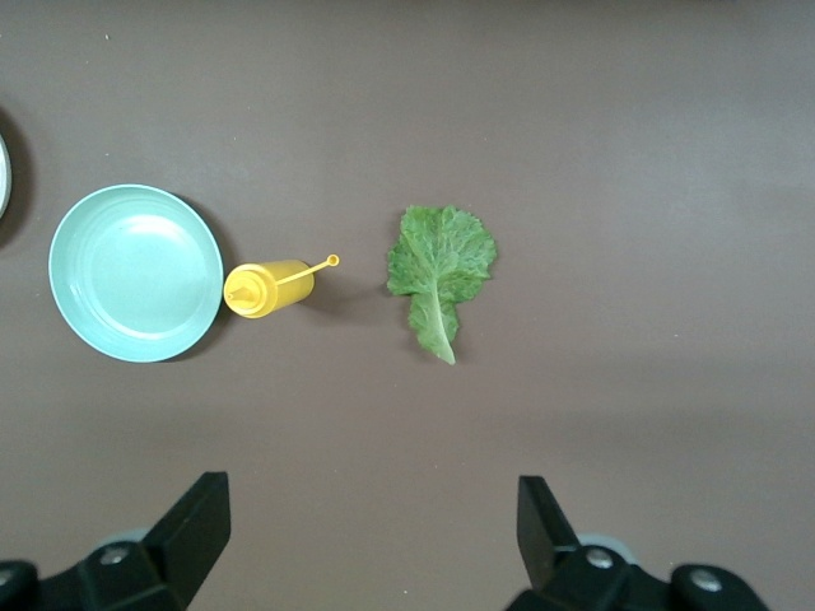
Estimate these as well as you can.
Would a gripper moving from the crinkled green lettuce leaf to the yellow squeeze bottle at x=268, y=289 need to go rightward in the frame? no
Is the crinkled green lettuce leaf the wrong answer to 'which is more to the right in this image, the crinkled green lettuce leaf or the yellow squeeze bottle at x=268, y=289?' no
